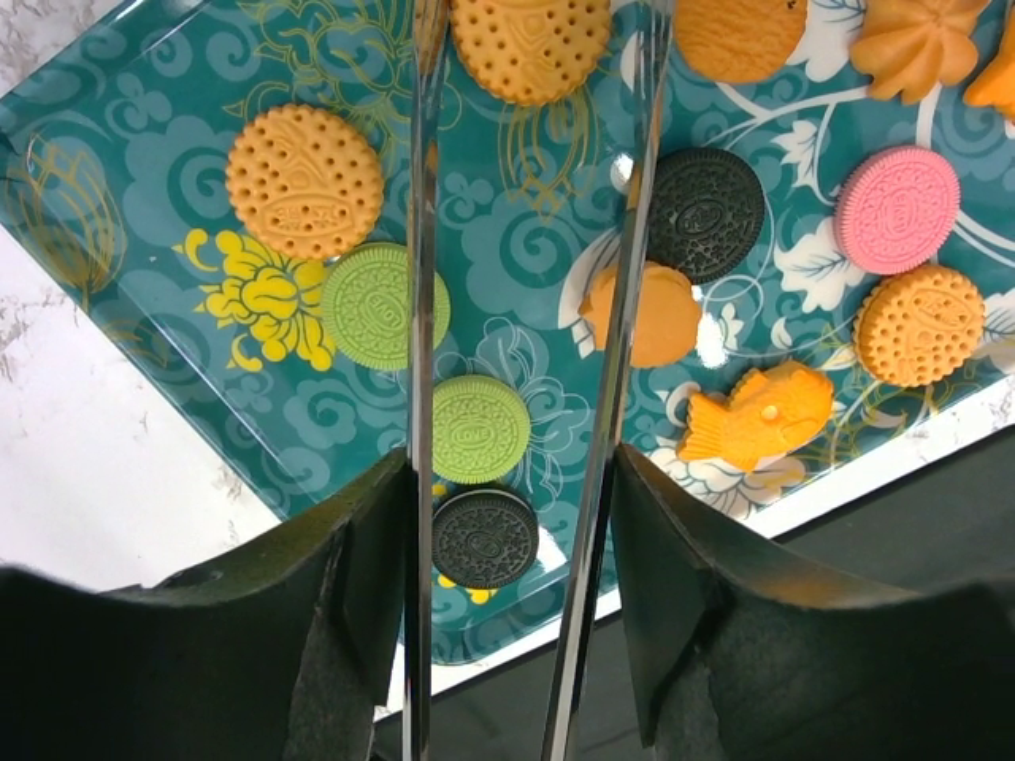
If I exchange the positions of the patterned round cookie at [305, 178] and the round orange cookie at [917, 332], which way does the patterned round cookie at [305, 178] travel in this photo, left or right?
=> Right.
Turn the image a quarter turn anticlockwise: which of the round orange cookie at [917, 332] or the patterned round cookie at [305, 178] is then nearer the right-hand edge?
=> The round orange cookie.
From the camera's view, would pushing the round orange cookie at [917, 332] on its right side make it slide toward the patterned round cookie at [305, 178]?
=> Yes.
